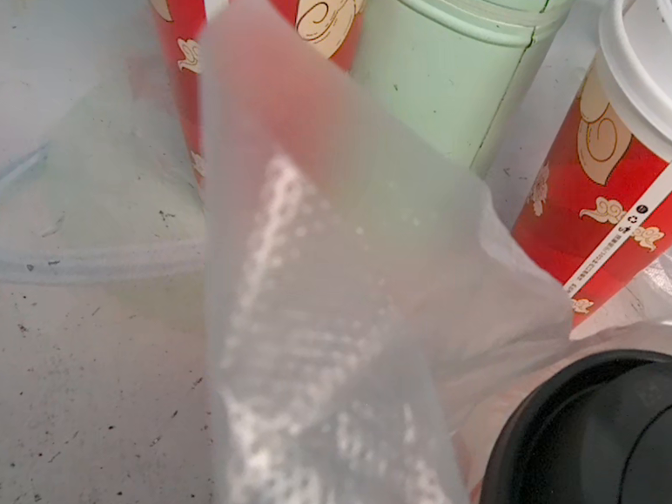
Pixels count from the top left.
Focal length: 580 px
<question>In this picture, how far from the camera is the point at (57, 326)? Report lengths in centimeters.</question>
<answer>30.5 centimeters, roughly.</answer>
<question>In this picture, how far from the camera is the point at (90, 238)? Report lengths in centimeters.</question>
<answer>33.0 centimeters, roughly.</answer>
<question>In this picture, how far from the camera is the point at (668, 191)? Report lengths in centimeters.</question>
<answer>20.9 centimeters, roughly.</answer>
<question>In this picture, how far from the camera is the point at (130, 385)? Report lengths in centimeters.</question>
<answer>29.3 centimeters, roughly.</answer>
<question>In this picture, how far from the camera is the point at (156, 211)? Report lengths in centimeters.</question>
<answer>34.3 centimeters, roughly.</answer>
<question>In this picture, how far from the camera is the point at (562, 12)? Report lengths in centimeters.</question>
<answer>24.1 centimeters, roughly.</answer>
